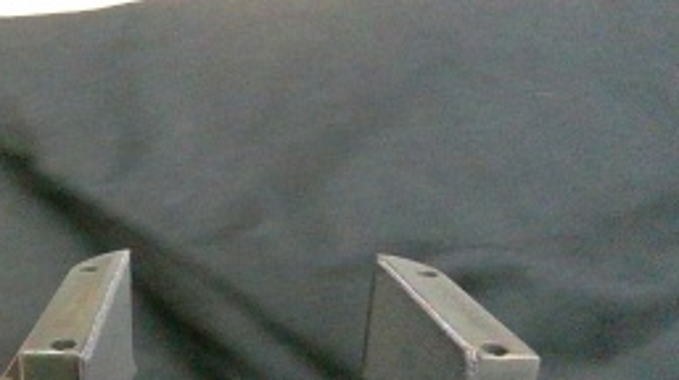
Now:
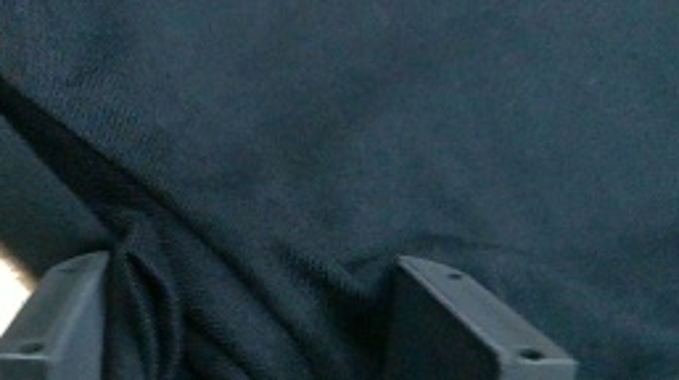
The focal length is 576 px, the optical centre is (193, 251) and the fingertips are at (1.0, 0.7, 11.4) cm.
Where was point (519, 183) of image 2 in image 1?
[492, 188]
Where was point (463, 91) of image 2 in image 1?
[431, 124]
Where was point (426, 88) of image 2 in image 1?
[397, 129]
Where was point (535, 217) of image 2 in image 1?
[510, 213]
